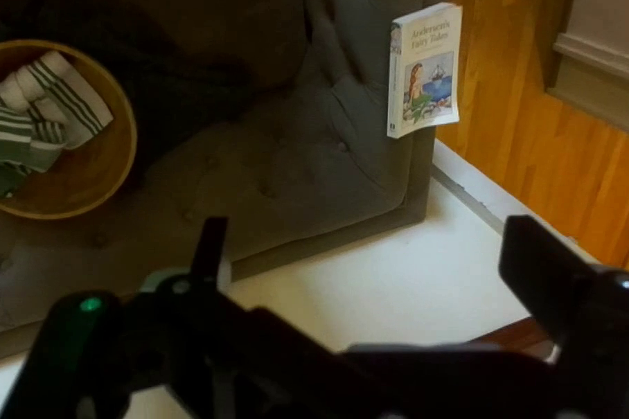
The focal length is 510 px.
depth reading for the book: 33 inches.
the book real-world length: 8 inches.
